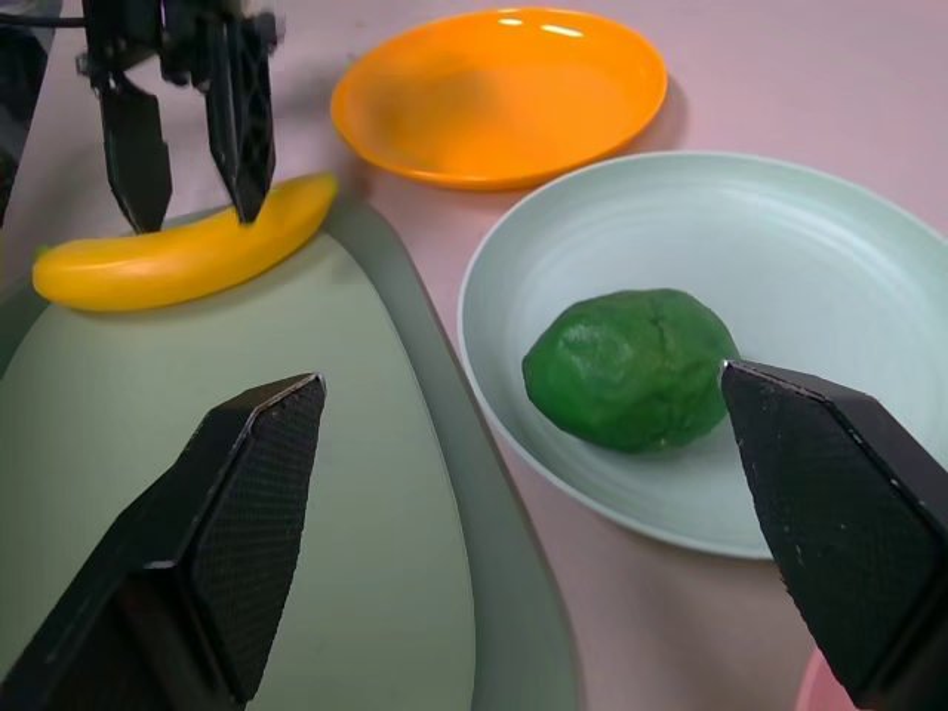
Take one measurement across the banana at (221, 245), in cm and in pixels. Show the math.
True size ≈ 12.9 cm
Endpoints: (41, 296), (325, 216)
Size in pixels = √((325 - 41)² + (296 - 216)²) = 295 px
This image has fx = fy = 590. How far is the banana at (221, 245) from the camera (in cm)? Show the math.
Distance = focal length × true size / size in pixels = 590 × 12.9 / 295 = 25.8 cm
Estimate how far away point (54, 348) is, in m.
0.262
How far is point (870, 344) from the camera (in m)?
0.220
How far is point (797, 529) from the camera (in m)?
0.079
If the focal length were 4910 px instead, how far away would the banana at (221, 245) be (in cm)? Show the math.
Distance = focal length × true size / size in pixels = 4910 × 12.9 / 295 = 214.7 cm
